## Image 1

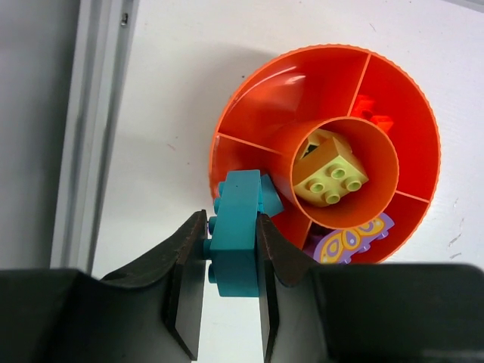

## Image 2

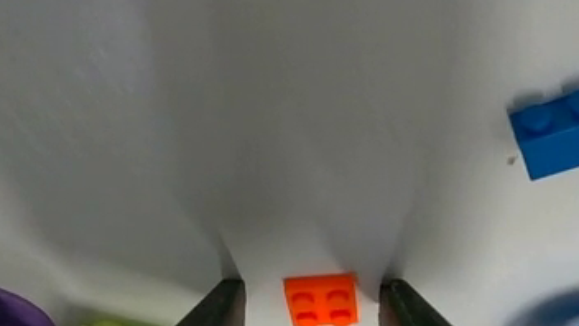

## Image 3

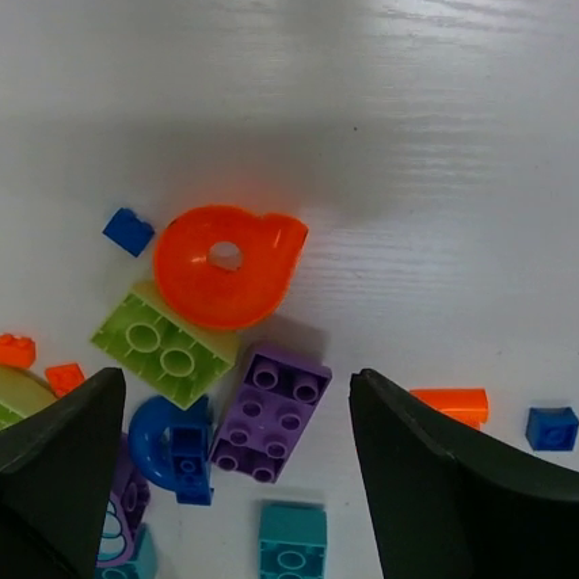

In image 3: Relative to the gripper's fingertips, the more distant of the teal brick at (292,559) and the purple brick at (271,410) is the teal brick.
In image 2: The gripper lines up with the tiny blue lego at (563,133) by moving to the right.
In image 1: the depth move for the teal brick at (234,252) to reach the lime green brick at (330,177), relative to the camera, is farther
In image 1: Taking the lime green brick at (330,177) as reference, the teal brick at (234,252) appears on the left side in the photo.
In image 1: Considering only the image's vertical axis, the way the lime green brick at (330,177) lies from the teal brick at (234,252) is up.
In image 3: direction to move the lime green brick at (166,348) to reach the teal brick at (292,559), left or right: right
